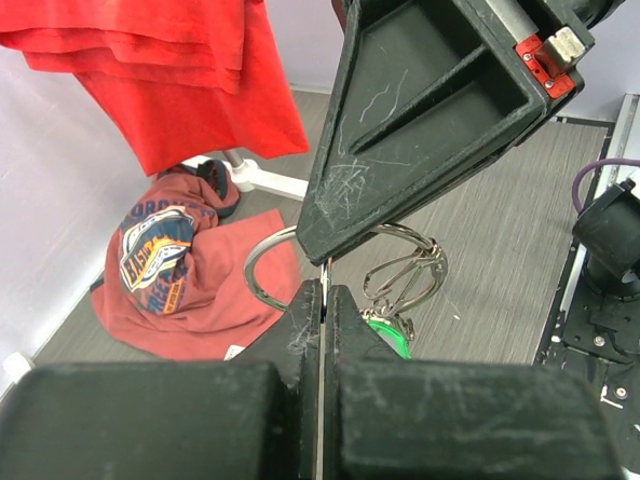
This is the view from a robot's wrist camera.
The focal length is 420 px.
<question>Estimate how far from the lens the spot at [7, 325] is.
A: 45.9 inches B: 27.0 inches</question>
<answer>B: 27.0 inches</answer>
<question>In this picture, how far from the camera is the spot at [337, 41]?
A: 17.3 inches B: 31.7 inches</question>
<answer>B: 31.7 inches</answer>
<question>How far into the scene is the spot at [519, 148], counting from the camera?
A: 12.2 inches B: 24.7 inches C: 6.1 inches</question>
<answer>B: 24.7 inches</answer>
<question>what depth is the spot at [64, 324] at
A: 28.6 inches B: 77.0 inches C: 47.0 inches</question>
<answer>A: 28.6 inches</answer>
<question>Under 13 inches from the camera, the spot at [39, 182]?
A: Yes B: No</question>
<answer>B: No</answer>
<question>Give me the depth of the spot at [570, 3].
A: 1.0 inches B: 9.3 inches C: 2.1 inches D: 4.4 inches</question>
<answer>D: 4.4 inches</answer>
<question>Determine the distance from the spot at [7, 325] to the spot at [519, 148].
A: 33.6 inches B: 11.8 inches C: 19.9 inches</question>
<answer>A: 33.6 inches</answer>
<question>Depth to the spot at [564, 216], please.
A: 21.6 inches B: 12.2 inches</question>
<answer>A: 21.6 inches</answer>
